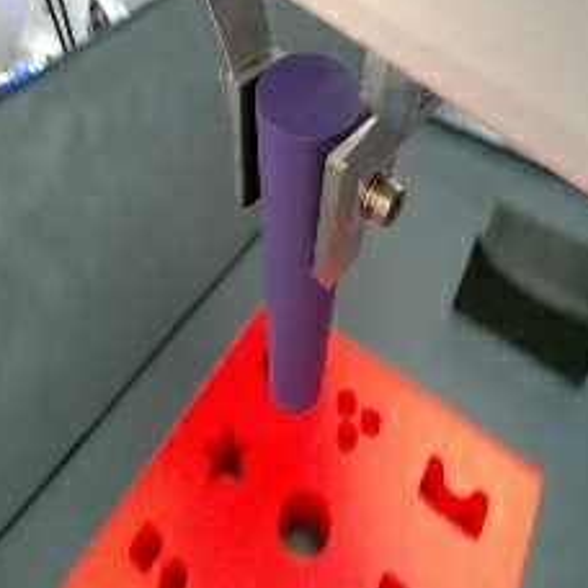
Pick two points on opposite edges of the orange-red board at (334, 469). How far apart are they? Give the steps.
True size ~ 27.3 cm
Edge pixels: (145, 469), (535, 469)
Size in pixels = 535 - 145 = 390 px
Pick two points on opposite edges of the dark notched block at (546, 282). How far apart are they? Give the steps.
True size ~ 10.8 cm
Edge pixels: (516, 344), (569, 238)
Size in pixels = sqrt((569 - 516)**2 + (344 - 238)**2) = 119 px
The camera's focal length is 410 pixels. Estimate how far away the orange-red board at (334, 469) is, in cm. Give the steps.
Distance = focal length * true size / size in pixels = 410 * 27.3 / 390 = 28.7 cm
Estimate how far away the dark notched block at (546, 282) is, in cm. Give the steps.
Distance = focal length * true size / size in pixels = 410 * 10.8 / 119 = 37.2 cm
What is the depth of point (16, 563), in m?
0.309
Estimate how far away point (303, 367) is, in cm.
21.6
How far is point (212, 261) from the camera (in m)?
0.433
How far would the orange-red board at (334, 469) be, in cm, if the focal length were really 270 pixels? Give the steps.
Distance = focal length * true size / size in pixels = 270 * 27.3 / 390 = 18.9 cm
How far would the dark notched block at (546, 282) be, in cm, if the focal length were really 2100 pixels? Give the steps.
Distance = focal length * true size / size in pixels = 2100 * 10.8 / 119 = 190.6 cm
